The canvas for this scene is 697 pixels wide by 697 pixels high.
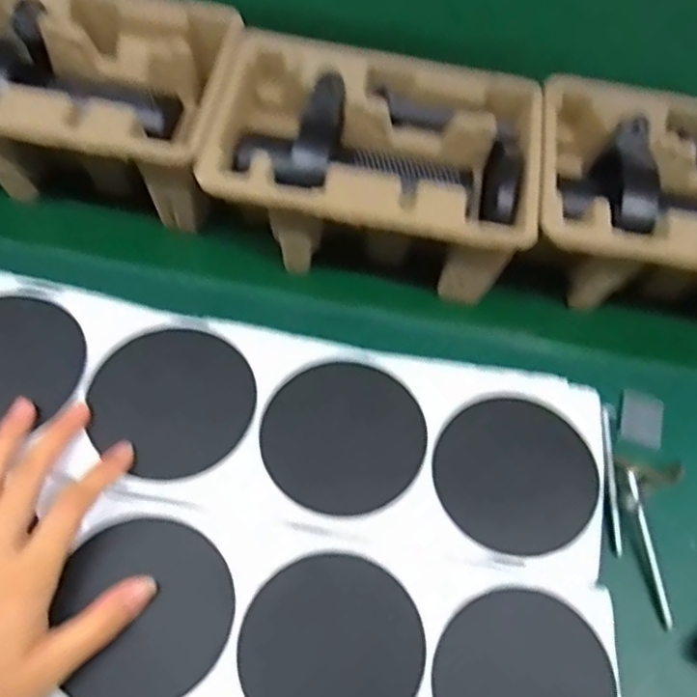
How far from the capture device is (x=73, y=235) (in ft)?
1.703

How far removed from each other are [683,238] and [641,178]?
0.190 ft

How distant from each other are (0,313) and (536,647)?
14.24 inches

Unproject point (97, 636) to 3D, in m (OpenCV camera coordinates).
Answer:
(-0.122, 0.140, 0.314)

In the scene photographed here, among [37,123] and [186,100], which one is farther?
[186,100]

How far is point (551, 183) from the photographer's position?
44.1 centimetres

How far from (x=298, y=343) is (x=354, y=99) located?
0.192 m

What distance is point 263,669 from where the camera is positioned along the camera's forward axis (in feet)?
1.086

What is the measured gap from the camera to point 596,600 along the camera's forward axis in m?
0.350

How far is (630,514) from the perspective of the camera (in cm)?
43.8

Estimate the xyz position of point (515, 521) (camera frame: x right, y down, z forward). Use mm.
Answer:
(93, 97, 363)

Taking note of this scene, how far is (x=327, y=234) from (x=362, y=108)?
10.1cm

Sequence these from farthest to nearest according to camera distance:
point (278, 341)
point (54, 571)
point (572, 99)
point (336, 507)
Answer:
point (572, 99) > point (278, 341) > point (336, 507) > point (54, 571)

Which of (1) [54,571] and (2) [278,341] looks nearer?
(1) [54,571]

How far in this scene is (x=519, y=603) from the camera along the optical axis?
34.7cm

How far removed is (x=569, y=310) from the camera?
1.715 feet

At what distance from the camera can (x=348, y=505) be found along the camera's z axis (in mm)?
357

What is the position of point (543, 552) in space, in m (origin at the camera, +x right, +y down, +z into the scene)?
(0.107, 0.112, 0.356)

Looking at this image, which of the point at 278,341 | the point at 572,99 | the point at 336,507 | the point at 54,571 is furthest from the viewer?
the point at 572,99

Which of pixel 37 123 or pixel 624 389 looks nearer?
pixel 37 123

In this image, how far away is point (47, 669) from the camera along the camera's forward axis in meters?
0.301

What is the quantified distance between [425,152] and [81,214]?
279mm

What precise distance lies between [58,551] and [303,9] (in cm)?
78.0
